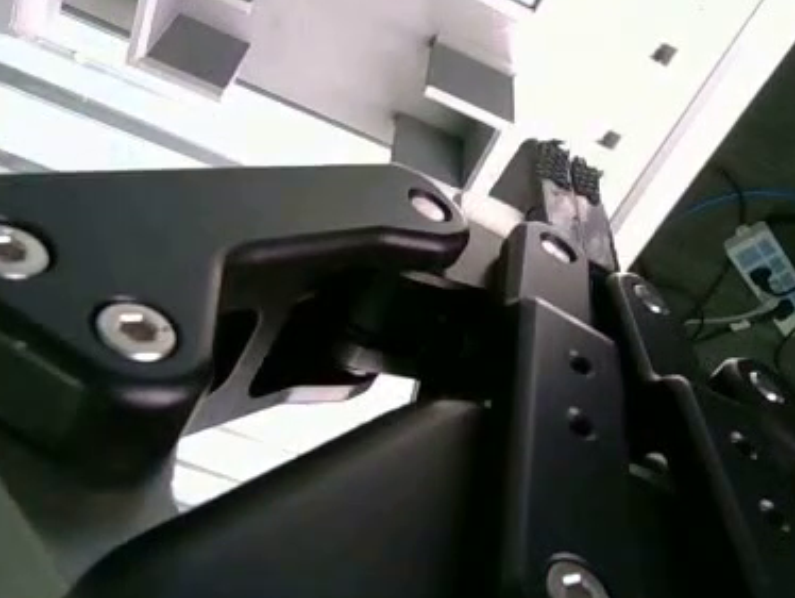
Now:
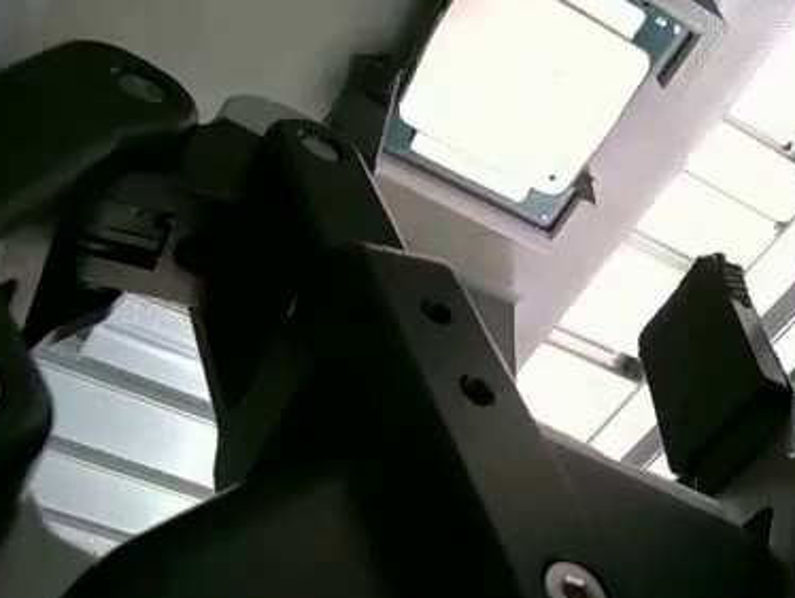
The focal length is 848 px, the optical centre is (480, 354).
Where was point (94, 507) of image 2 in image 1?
hidden
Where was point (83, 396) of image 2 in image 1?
hidden
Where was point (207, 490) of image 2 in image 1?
hidden
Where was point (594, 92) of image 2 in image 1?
out of view
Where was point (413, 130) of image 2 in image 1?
out of view
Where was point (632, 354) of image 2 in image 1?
hidden
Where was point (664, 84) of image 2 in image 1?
out of view
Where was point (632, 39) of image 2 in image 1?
out of view
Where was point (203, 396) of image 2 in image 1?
hidden
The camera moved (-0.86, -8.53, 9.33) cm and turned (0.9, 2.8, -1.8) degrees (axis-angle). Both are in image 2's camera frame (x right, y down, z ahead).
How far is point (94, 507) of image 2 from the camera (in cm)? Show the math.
In image 1: hidden, so can't triangulate
Estimated depth ≈ 29.8 cm
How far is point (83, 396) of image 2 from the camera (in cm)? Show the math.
In image 1: hidden, so can't triangulate
Estimated depth ≈ 26.1 cm
